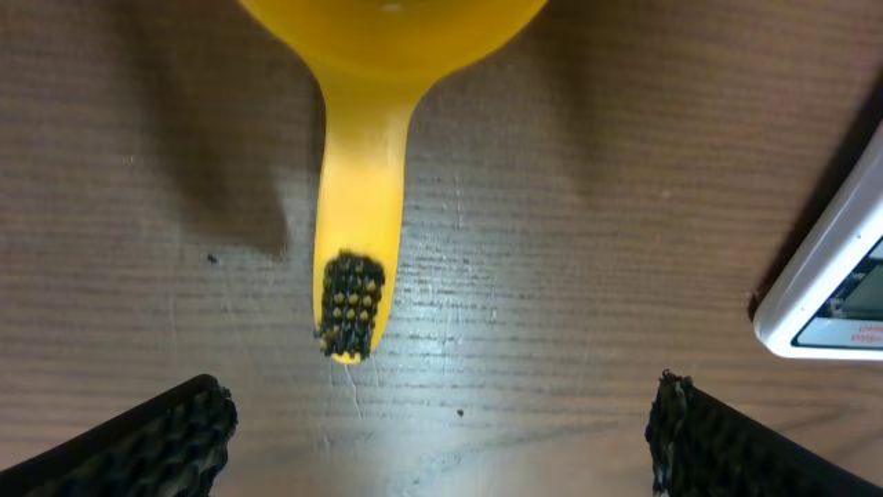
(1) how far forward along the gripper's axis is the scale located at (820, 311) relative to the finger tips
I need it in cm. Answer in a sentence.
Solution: The along-axis distance from the fingertips to the scale located at (820, 311) works out to 5.0 centimeters.
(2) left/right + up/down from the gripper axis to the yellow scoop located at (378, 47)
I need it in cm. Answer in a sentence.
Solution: To line the gripper up with the yellow scoop located at (378, 47) in its own frame, it should move 1.2 centimeters to the left and 6.9 centimeters up.
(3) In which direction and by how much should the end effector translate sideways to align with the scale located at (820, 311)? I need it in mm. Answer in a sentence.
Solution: The lateral shift required before the jaws line up with the scale located at (820, 311) is 123 millimeters to the right.
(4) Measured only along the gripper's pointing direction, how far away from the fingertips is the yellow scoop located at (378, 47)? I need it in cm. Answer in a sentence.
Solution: Projected onto the approach axis, the distance from the fingertips to the yellow scoop located at (378, 47) comes to 2.9 centimeters.
